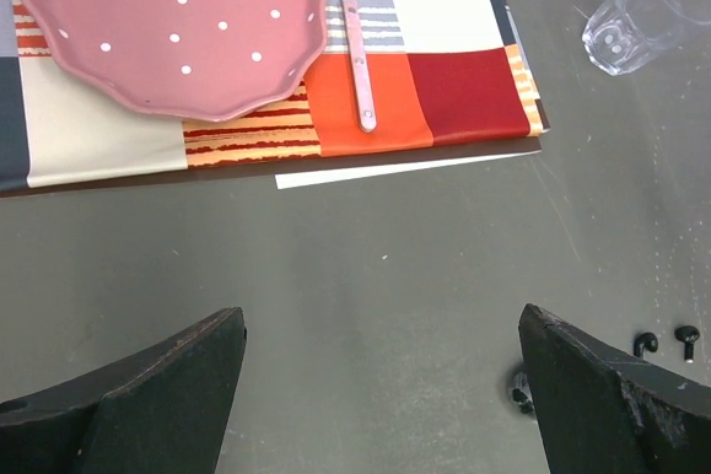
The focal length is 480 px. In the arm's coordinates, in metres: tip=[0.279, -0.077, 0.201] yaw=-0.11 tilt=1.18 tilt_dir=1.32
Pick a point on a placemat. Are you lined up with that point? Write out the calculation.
Placemat: pixel (451, 76)
Spot straight below the gripper: (298, 362)
Error right in the picture ~ 0.115 m
Error up in the picture ~ 0.236 m
Picture right, in the arm's axes = (cos(yaw), sin(yaw)) = (cos(-0.11), sin(-0.11)) = (0.994, -0.110)
Picture up, in the arm's axes = (-sin(yaw), cos(yaw)) = (0.110, 0.994)
Move = error right * picture right + error up * picture up = 0.115 * (0.994, -0.110) + 0.236 * (0.110, 0.994) = (0.140, 0.222) m
Goal = tip + move = (0.279, -0.077) + (0.140, 0.222) = (0.419, 0.145) m
Distance to move = sqrt(0.140**2 + 0.222**2) = 0.262 m
Lined up (within 0.02 m)? 0.262 >= 0.02, so no
